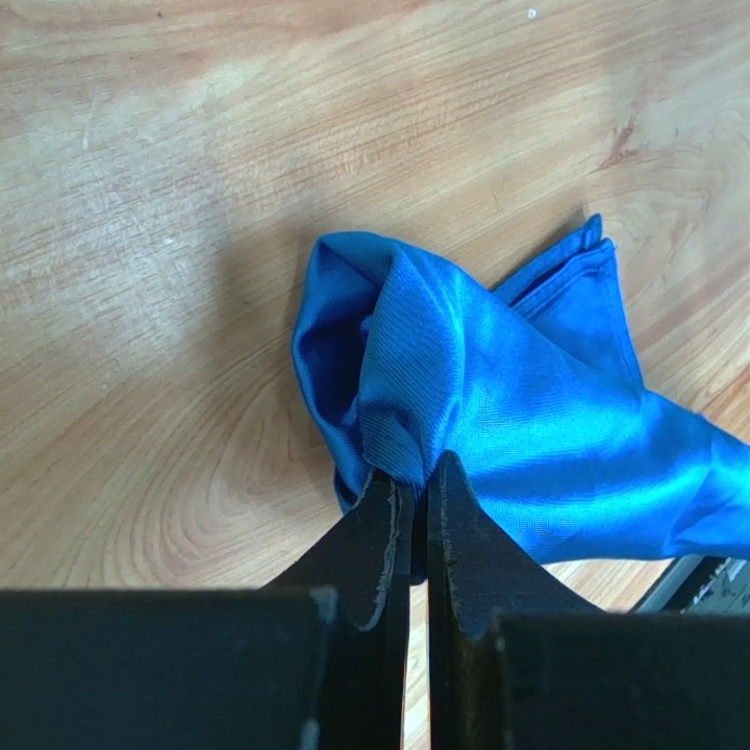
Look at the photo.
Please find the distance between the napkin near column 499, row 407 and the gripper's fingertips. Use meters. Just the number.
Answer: 0.030
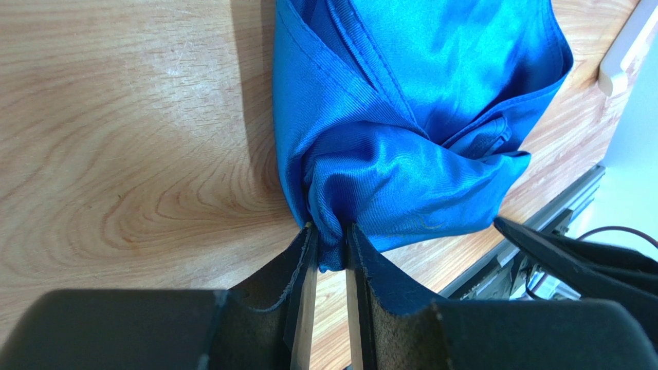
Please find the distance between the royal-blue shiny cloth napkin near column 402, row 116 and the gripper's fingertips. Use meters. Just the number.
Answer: 0.062
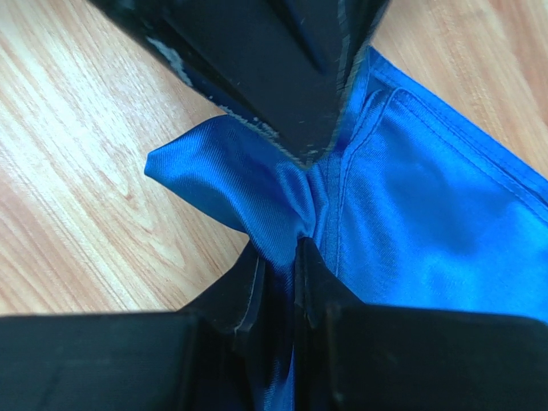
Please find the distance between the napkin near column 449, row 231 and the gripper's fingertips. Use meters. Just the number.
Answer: 0.084
